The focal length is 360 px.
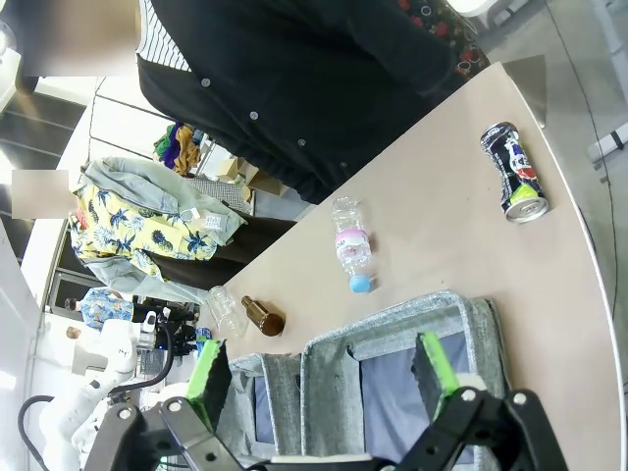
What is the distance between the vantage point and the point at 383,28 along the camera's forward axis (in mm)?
425

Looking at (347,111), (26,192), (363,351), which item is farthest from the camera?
(26,192)

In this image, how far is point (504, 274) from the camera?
1.192ft

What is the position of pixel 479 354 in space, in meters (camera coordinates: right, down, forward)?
(0.151, 0.101, 0.286)

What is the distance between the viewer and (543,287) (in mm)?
318

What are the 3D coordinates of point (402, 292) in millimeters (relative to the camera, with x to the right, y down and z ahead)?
(129, 71, 497)

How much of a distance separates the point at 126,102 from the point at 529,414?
574.0 cm

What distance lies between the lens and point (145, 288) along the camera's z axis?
1390 mm

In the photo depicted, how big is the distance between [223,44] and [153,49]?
131mm

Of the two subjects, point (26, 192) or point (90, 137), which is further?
point (90, 137)

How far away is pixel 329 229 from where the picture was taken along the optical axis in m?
0.70

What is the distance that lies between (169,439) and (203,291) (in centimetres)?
134.8

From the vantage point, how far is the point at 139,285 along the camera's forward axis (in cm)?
137.9

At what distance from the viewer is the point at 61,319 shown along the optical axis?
4.75 m

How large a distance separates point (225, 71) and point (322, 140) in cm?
22.0

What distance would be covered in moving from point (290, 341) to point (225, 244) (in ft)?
2.03

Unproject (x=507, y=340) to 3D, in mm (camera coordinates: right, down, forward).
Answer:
(213, 106, 338)

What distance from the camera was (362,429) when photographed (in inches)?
18.69

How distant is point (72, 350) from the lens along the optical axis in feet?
15.24

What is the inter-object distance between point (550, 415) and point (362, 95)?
0.54 m

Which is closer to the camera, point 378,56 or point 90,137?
point 378,56

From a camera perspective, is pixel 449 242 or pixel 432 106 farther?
pixel 432 106

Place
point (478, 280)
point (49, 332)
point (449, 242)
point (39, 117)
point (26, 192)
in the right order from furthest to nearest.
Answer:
point (49, 332), point (39, 117), point (26, 192), point (449, 242), point (478, 280)
